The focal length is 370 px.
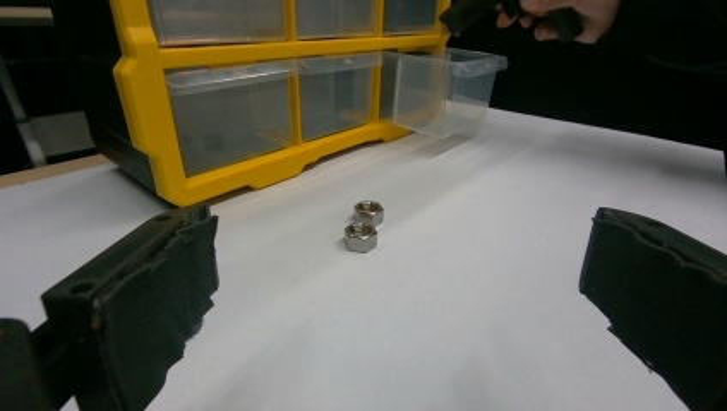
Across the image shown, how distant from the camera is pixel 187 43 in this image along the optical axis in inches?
10.32

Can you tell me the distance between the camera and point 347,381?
0.550 ft

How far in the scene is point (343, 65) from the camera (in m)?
0.37

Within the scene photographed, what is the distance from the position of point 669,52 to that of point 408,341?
1.383 ft

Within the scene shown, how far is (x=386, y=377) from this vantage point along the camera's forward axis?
170mm

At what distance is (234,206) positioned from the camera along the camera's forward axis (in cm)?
30.7

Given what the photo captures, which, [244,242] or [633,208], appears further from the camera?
[633,208]

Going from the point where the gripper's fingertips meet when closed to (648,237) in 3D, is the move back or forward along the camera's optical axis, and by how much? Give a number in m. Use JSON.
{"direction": "back", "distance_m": 0.039}

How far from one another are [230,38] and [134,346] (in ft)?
0.91

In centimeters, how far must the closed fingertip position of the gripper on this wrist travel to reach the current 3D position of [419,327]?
10.4

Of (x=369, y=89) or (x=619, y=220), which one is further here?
(x=369, y=89)

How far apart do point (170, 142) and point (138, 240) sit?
21.7 centimetres

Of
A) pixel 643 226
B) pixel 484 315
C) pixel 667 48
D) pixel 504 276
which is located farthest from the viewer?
pixel 667 48

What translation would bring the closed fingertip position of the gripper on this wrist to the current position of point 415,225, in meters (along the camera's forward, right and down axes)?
(0.178, 0.031, 0.008)

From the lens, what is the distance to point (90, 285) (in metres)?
0.06

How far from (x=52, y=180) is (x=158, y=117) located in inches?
6.77

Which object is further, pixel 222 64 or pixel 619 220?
pixel 222 64

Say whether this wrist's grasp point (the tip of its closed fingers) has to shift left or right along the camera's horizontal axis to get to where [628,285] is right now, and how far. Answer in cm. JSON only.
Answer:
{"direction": "right", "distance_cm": 4.6}

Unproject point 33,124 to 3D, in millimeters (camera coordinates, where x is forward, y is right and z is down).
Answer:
(1147, -1026, -254)

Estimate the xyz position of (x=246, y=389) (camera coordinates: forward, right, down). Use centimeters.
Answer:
(16.2, -5.2, 8.1)

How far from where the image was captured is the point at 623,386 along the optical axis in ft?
0.56

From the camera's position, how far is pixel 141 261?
0.07m

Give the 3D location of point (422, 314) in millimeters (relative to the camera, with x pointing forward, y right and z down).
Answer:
(206, 33, 60)

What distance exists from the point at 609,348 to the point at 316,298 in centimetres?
15.6

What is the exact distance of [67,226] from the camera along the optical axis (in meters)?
0.27

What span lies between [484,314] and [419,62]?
0.28 metres

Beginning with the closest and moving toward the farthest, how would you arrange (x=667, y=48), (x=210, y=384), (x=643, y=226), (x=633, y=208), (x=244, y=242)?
(x=643, y=226)
(x=210, y=384)
(x=244, y=242)
(x=633, y=208)
(x=667, y=48)
